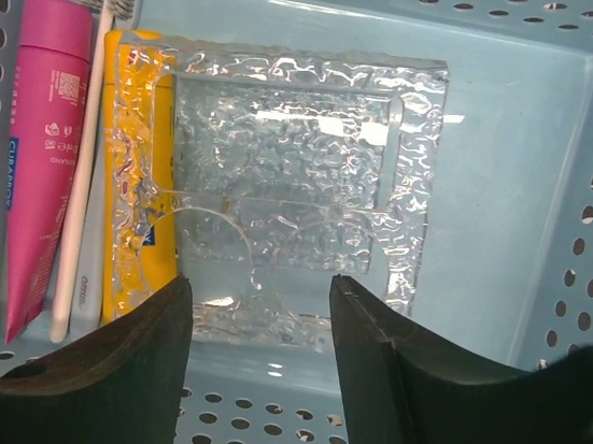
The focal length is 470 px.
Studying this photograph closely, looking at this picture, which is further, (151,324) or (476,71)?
(476,71)

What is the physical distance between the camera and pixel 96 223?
0.225 m

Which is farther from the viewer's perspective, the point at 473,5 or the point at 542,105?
the point at 542,105

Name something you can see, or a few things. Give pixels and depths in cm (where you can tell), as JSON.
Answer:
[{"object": "pink tube", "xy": [41, 156], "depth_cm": 19.3}, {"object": "clear textured tray", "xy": [295, 167]}, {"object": "yellow tube", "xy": [133, 274], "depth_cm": 21.4}]

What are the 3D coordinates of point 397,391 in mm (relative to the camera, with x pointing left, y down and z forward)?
(-16, 28, 76)

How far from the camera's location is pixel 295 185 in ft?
0.747

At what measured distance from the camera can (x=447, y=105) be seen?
22.4 centimetres

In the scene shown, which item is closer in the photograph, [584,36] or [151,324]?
[151,324]

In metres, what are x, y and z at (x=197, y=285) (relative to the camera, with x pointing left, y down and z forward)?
(0.050, 0.032, 0.234)

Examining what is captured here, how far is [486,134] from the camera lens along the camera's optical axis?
226mm

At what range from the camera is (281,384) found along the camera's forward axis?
0.242 meters

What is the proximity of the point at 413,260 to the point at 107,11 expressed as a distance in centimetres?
18.4

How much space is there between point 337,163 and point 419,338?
0.143m

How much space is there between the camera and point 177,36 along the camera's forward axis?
8.50 inches

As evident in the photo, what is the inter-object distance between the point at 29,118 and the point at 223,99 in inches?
3.34

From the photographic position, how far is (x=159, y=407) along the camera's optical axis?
10.1cm

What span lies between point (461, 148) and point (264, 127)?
0.310ft

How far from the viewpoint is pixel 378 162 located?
22.4cm
